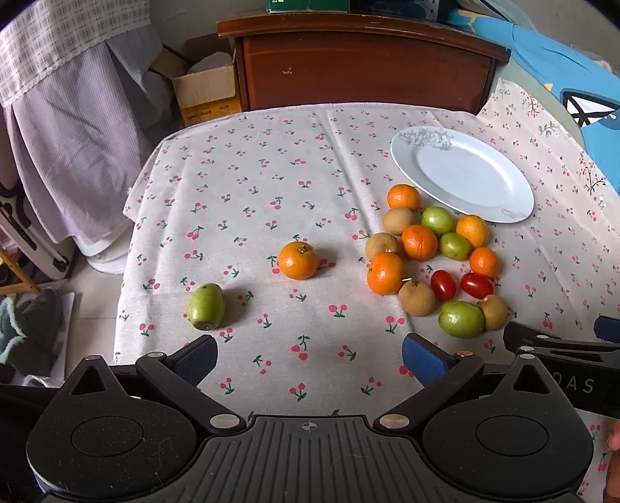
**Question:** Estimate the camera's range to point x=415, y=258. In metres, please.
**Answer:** 0.24

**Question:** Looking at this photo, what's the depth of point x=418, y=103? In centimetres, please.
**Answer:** 43

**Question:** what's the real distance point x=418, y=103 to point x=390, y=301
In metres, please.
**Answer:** 0.40

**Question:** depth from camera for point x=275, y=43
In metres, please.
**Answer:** 0.32

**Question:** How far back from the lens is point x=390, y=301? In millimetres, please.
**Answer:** 219

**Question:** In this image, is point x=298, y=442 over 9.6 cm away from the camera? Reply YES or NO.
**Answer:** NO

